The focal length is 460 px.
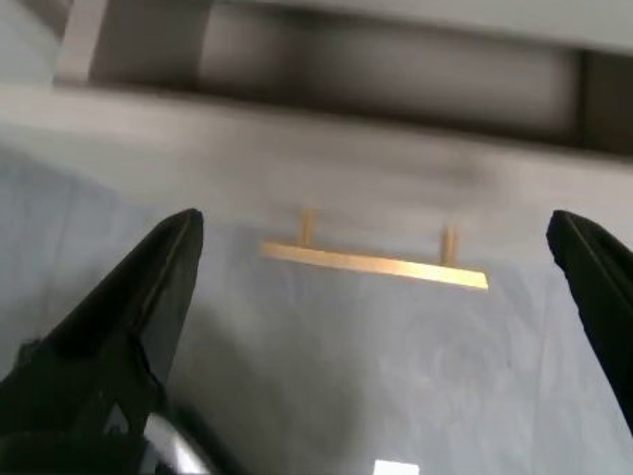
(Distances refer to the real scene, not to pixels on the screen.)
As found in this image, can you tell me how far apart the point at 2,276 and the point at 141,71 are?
0.596 m

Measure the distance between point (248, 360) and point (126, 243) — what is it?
0.874ft

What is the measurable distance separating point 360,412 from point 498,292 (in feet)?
0.908

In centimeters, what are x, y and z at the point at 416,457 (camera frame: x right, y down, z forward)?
(15.2, 33.4, 69.3)

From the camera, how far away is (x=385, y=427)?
693 mm

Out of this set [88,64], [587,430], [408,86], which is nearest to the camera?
[88,64]

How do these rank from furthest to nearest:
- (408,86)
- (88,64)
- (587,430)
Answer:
(587,430), (408,86), (88,64)

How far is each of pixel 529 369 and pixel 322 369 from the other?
31.0cm

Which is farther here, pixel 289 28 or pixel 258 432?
pixel 258 432

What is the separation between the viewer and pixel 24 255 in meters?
0.751

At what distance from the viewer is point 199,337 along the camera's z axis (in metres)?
0.707

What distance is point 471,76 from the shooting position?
0.369 m

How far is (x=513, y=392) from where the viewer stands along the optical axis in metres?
0.672

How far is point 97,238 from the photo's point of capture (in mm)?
742

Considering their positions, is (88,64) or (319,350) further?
(319,350)

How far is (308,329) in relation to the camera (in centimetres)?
70.9

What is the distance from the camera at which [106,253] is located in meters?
0.738

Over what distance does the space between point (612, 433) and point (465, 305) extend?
0.287 meters

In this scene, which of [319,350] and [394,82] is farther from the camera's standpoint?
[319,350]

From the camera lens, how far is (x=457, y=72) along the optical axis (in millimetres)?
370

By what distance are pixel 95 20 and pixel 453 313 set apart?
57.8 cm

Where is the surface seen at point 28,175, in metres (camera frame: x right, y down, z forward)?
(-0.462, -0.100, 0.768)

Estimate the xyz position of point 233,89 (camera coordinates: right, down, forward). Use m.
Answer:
(-0.071, -0.127, 0.400)
